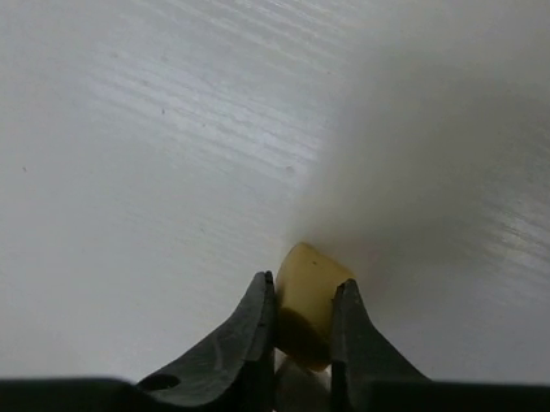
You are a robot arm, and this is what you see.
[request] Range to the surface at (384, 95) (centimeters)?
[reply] Looks like 12.7 centimeters.
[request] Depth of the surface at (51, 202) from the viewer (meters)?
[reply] The surface at (51, 202) sits about 0.178 meters away.
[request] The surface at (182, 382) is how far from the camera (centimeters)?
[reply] 7.4 centimeters from the camera.
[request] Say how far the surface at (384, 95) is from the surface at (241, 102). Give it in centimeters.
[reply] I get 3.8 centimeters.
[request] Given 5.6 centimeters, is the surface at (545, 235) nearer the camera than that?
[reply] No.
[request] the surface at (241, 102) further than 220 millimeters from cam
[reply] No.
